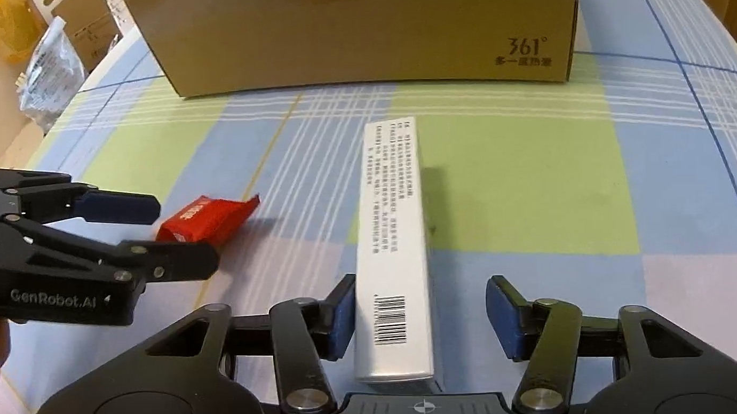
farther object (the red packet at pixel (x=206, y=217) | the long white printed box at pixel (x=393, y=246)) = red packet
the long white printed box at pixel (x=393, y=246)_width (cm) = 2.3
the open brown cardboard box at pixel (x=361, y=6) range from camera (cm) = 21.9
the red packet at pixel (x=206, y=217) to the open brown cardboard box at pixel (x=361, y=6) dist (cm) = 14.8
